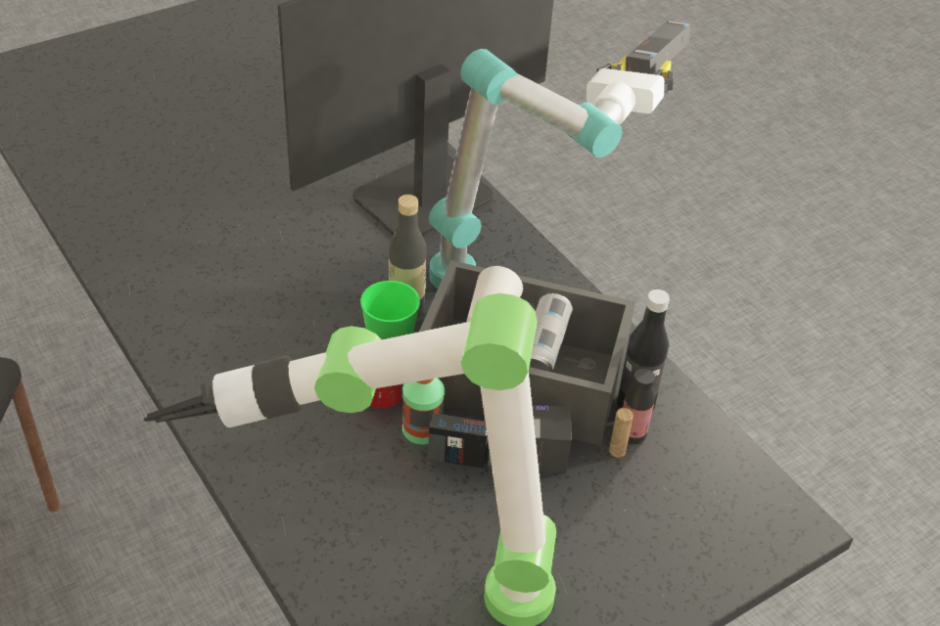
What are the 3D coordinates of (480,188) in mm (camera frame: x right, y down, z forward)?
(19, -231, 2276)

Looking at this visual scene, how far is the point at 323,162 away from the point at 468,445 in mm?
559

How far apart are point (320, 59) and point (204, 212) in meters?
0.447

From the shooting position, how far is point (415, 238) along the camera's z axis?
1929mm

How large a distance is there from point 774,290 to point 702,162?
0.578m

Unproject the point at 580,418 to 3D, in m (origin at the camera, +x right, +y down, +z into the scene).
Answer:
(0.164, 0.157, 1.836)

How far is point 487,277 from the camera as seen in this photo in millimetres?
1909

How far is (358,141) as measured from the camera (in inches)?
81.13

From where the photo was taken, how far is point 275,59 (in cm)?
256.4

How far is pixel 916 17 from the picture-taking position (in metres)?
4.467

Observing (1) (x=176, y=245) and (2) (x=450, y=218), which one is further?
(1) (x=176, y=245)

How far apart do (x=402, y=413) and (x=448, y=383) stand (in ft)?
0.279

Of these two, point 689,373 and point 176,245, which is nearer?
point 176,245

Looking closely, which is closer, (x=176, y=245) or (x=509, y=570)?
(x=509, y=570)

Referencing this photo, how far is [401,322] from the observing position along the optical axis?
1.892m

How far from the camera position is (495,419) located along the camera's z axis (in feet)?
4.523

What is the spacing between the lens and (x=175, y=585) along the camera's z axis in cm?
263.5
